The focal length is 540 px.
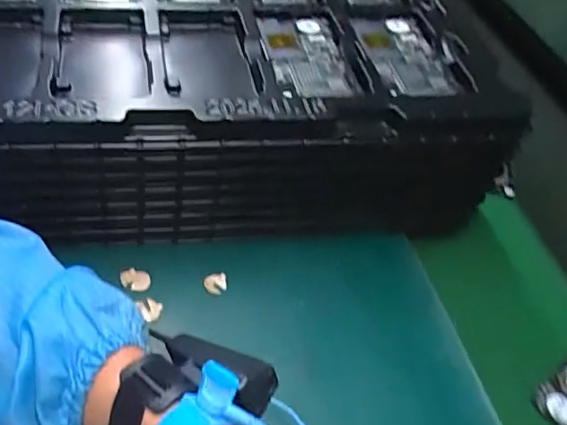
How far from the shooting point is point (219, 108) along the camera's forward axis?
0.39 metres

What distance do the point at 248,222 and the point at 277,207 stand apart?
2.9 cm

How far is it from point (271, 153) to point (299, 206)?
65 millimetres

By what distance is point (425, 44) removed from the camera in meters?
0.51

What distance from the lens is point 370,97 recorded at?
437 millimetres

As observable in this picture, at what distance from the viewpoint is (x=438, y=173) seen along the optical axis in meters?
0.47

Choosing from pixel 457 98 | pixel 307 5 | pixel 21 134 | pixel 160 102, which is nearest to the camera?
pixel 21 134

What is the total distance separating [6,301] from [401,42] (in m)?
0.40

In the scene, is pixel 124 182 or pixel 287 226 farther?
pixel 287 226

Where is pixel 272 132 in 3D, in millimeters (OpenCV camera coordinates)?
(-10, -58, 398)

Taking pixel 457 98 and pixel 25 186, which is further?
pixel 457 98

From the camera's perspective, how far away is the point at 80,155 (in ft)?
1.20

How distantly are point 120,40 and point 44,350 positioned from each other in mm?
301

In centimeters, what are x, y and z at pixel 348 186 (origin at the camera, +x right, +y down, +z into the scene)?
(4.9, -2.0, 45.3)

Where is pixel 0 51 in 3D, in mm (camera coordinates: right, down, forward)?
(-237, -136, 425)

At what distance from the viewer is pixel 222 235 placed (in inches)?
18.38

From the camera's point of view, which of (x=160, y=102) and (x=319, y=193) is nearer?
(x=160, y=102)

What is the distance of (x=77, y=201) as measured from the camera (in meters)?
0.40

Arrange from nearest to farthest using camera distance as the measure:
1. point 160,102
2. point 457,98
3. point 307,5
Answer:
point 160,102 → point 457,98 → point 307,5

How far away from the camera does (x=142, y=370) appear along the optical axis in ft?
0.92

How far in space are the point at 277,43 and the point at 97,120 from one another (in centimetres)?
17.9

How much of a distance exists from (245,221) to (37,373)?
225mm

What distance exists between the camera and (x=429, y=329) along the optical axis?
453mm
